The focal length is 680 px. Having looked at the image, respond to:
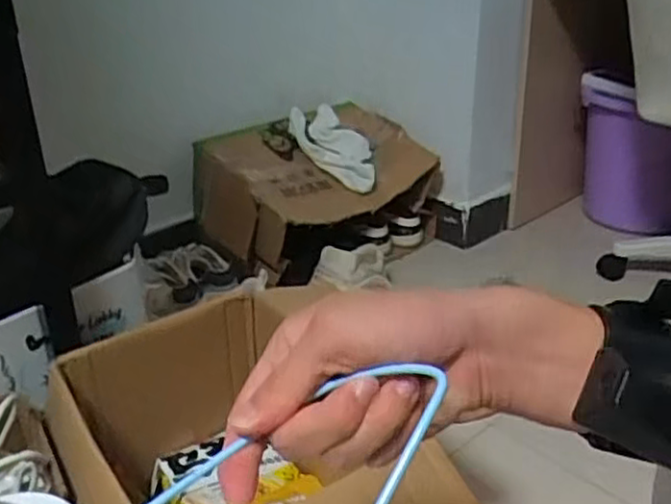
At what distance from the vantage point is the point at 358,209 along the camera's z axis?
1.53 metres

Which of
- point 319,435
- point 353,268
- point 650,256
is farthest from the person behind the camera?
point 650,256

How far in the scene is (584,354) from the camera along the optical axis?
30.3cm

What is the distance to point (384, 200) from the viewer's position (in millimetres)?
1587

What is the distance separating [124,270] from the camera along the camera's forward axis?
0.83 metres

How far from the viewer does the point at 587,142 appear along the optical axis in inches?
69.68

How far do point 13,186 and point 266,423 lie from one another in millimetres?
496

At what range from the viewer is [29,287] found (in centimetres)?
72.7

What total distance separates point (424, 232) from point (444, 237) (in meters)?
0.05

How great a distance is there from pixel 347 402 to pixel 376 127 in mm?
1673

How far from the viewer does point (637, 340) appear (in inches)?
11.81

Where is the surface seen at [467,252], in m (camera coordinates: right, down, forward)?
(0.341, 0.001, 1.766)

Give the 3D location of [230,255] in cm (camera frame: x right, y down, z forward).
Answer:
(-22.1, 0.7, 143.9)

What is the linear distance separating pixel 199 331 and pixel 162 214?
83.4 centimetres

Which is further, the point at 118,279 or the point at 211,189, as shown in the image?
the point at 211,189

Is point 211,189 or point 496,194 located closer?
point 211,189

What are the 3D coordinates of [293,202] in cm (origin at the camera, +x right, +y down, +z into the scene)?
(-8.6, -10.2, 140.5)

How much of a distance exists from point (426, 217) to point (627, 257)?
0.48 metres

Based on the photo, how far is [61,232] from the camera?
0.71 meters

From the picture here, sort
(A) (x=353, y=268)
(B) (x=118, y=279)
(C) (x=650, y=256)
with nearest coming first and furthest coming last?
(B) (x=118, y=279) → (A) (x=353, y=268) → (C) (x=650, y=256)

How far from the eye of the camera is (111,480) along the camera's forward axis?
0.56 m

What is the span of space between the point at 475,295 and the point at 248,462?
0.12 meters

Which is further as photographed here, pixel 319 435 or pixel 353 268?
pixel 353 268
